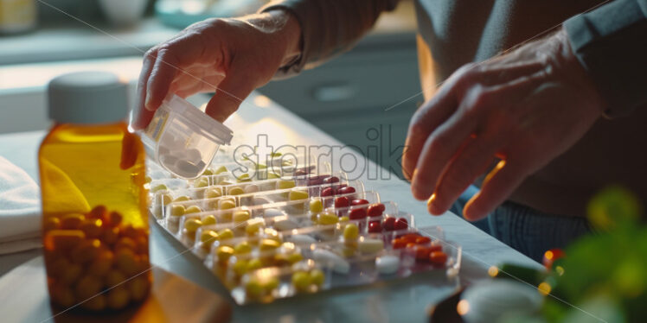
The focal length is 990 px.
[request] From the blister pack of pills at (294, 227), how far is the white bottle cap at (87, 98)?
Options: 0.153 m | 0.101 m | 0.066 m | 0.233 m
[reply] 0.153 m
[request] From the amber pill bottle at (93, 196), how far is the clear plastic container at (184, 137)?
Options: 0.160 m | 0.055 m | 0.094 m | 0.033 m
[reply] 0.094 m
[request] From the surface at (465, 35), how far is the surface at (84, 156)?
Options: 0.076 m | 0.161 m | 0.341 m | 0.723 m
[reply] 0.341 m
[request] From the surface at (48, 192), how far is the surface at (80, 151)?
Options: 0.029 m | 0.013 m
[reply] 0.029 m
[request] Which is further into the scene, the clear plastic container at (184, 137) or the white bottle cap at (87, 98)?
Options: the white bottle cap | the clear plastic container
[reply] the clear plastic container
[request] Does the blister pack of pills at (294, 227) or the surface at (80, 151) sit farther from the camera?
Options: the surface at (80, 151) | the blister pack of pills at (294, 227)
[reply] the blister pack of pills at (294, 227)
